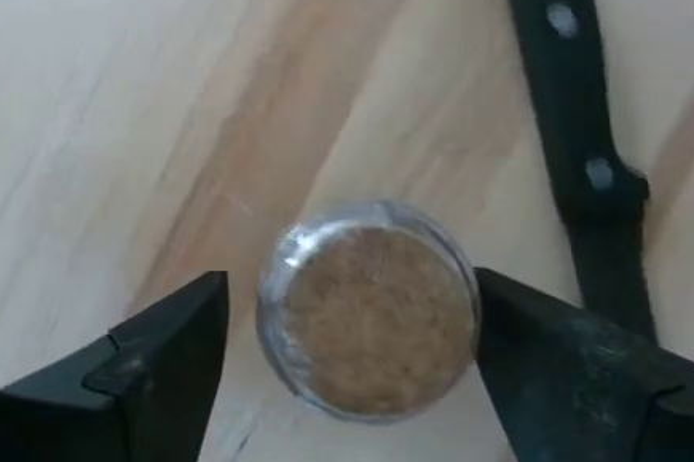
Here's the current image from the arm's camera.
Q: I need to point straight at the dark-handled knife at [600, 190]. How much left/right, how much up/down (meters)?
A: 0.065 m right, 0.016 m up
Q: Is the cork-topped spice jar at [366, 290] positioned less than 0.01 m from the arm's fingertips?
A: No
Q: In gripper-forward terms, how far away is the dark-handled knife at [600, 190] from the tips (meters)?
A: 0.023 m
